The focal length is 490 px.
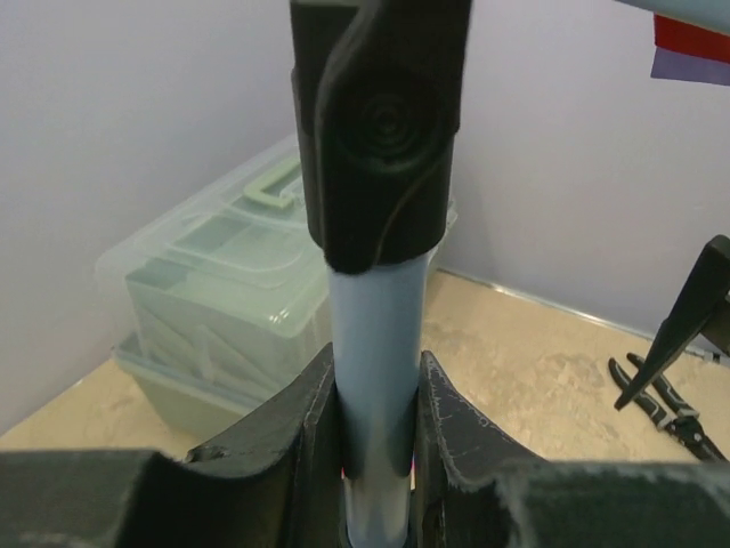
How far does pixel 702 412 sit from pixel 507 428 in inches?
9.11

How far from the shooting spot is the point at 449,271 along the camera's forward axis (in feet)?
2.50

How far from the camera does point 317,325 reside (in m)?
0.39

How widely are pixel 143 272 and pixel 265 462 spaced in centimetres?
38.9

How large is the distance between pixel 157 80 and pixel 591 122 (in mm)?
508

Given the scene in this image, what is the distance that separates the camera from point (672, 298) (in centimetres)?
63.0

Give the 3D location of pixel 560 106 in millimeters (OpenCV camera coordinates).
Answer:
(242, -207, 589)

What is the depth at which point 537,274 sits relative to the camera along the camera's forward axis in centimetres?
72.4

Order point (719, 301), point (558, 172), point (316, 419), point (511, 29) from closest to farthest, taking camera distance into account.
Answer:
1. point (316, 419)
2. point (719, 301)
3. point (511, 29)
4. point (558, 172)

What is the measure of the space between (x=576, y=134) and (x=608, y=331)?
263mm

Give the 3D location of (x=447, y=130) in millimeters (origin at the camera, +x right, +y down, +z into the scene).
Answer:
(13, -23, 77)

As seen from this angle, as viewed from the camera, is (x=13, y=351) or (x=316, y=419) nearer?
(x=316, y=419)

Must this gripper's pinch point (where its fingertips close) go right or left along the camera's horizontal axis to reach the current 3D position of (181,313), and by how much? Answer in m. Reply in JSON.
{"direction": "left", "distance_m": 0.150}

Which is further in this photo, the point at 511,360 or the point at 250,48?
the point at 250,48

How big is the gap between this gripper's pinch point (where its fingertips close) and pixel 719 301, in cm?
21.3

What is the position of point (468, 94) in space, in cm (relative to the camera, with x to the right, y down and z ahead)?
(13.8, -23.9, 64.4)

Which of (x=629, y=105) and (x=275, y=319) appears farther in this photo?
(x=629, y=105)

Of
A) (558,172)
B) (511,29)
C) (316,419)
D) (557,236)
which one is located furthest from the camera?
(557,236)

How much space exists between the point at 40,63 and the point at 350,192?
516 mm

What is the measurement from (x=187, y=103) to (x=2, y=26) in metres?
0.19

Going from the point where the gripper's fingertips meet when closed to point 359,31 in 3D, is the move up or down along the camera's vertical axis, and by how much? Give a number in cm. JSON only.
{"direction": "up", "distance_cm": 5.9}

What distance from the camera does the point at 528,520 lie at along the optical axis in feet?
0.11

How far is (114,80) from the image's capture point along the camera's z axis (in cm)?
52.9

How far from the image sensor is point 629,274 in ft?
2.12

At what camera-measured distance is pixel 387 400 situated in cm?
10.8

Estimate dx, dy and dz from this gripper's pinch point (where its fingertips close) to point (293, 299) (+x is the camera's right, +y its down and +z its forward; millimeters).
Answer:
(-58, -6, 225)

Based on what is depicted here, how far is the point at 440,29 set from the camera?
6.7 centimetres
